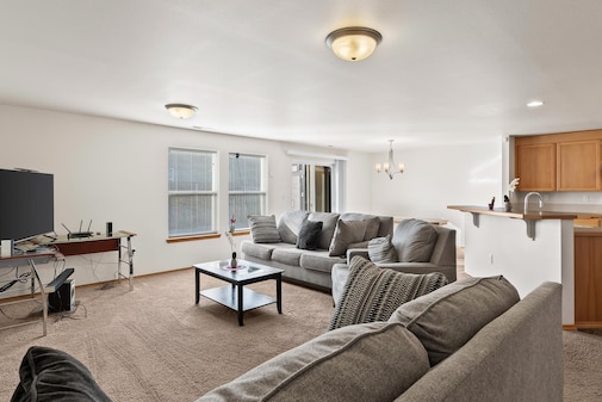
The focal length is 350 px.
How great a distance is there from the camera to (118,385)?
2.41 meters

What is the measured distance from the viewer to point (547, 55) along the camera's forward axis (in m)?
2.44

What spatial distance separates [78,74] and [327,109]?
8.22 feet

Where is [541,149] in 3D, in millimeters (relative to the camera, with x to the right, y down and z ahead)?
(4284, -912, 5968)

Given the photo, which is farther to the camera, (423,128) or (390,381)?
(423,128)

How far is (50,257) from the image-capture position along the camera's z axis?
11.2ft

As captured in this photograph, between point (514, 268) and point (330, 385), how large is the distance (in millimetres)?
4020

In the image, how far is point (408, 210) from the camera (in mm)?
8455

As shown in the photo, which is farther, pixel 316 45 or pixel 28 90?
pixel 28 90

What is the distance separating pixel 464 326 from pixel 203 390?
188 centimetres

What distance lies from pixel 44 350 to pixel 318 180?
775 centimetres

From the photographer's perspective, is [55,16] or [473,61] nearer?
[55,16]

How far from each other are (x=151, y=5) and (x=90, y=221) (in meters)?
3.73

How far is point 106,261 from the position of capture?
4989 mm

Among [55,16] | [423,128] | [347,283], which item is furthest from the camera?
[423,128]

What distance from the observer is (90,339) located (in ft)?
10.3

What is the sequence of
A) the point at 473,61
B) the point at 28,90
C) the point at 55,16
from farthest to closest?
the point at 28,90, the point at 473,61, the point at 55,16

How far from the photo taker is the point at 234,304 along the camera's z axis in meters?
3.54

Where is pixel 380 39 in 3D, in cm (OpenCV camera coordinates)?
(52, -105, 223)

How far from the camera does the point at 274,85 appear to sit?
3.33 m

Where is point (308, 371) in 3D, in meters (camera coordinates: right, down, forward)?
(0.02, 0.32, 0.68)

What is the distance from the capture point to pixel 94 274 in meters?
4.90

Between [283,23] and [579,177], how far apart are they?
5947 millimetres
